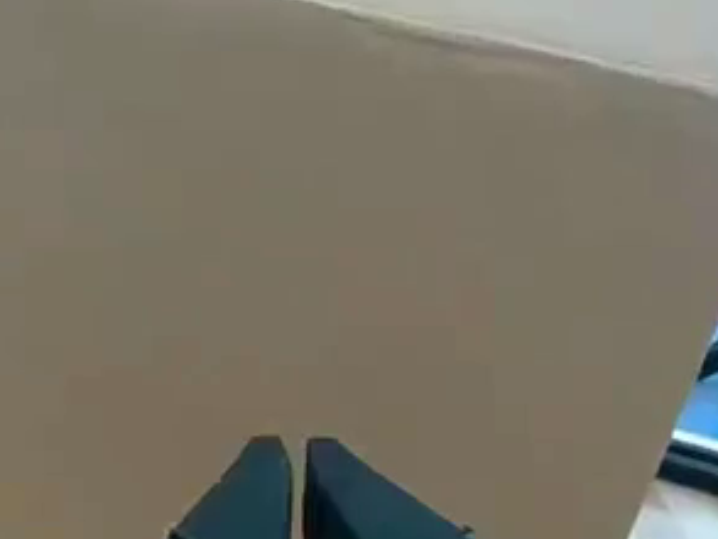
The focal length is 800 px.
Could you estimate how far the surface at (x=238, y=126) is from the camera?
247 millimetres

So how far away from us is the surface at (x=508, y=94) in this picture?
241 millimetres

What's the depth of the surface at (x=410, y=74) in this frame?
242 millimetres

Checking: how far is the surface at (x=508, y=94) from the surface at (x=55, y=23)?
139 millimetres

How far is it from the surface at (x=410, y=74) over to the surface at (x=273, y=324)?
87 millimetres

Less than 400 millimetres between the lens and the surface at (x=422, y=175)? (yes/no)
yes

